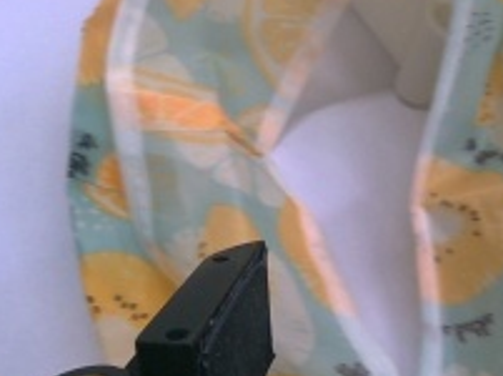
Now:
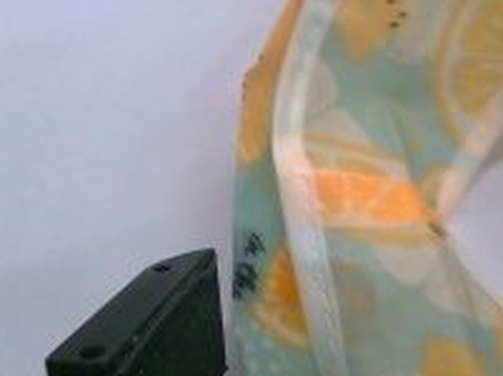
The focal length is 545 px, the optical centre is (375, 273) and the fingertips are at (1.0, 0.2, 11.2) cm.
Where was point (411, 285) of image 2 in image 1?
[203, 168]
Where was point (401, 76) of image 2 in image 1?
[220, 33]
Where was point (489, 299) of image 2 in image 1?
[279, 191]
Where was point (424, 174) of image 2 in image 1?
[245, 110]
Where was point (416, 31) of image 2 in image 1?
out of view
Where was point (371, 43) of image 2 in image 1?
[191, 6]
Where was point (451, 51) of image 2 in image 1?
[255, 13]
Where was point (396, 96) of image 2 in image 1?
[218, 49]
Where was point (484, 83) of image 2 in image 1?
[286, 39]
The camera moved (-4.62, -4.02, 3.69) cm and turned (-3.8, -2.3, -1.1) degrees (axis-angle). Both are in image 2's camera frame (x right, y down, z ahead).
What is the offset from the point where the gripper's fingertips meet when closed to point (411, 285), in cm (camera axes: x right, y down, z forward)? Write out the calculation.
Match in image 1: (203, 168)
Lens distortion: small
Without the rotation = (203, 168) rotated by (3.8, 2.3, 1.1) degrees = (227, 128)
Disparity in x = 227 - 411 = -184 px
Pixels from centre = 227 - 375 = -148 px
Depth = (focal length * move right - pixels from centre * move ahead) / disparity = (545 * (-4.62) - (-148) * 3.69) / (-184) = (-2517.9 - (-546.12)) / (-184) = -1971.78 / (-184) = 10.7 cm
Right of the camera = (x - centre x) * depth / focal length = (411 - 375) * 10.7 / 545 = 0.7 cm
Down from the camera = (y - centre y) * depth / focal length = (285 - 273) * 10.7 / 545 = 0.2 cm
From the fingertips = (right, down, depth) - fingertips = (0.7, 0.2, 10.7) - (1.0, 0.2, 11.2) = (-0.3, 0.0, -0.5) cm
Between the fingers? yes
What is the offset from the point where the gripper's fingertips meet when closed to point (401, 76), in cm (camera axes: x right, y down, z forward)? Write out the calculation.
Match in image 1: (220, 33)
Lens distortion: small
Without the rotation = (220, 33) rotated by (3.8, 2.3, 1.1) degrees = (244, -12)
Disparity in x = 244 - 401 = -157 px
Pixels from centre = 244 - 375 = -131 px
Depth = (focal length * move right - pixels from centre * move ahead) / disparity = (545 * (-4.62) - (-131) * 3.69) / (-157) = (-2517.9 - (-483.39)) / (-157) = -2034.51 / (-157) = 13.0 cm
Right of the camera = (x - centre x) * depth / focal length = (401 - 375) * 13.0 / 545 = 0.6 cm
Down from the camera = (y - centre y) * depth / focal length = (76 - 273) * 13.0 / 545 = -4.7 cm
From the fingertips = (right, down, depth) - fingertips = (0.6, -4.7, 13.0) - (1.0, 0.2, 11.2) = (-0.4, -4.9, 1.8) cm
Between the fingers? no
